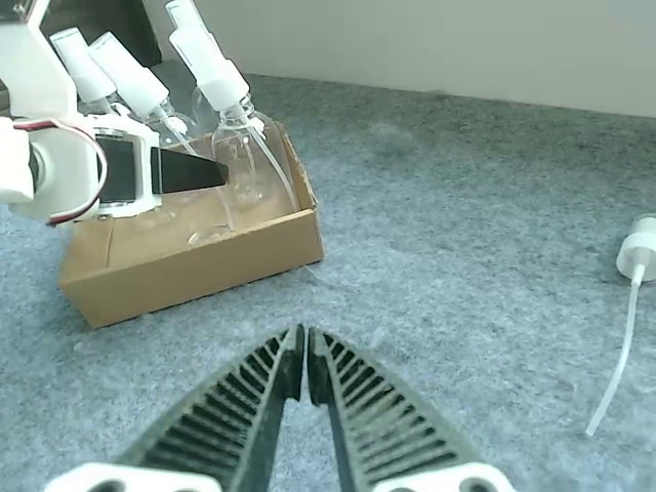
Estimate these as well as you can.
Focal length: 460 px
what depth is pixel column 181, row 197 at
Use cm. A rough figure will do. ~39 cm
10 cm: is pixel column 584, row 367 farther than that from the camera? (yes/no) Yes
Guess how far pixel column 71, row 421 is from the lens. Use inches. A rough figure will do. ~9 in
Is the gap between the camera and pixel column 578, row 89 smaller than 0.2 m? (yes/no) No
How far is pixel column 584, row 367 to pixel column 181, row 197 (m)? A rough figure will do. ~0.32 m
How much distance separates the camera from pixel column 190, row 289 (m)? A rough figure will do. ~0.29 m
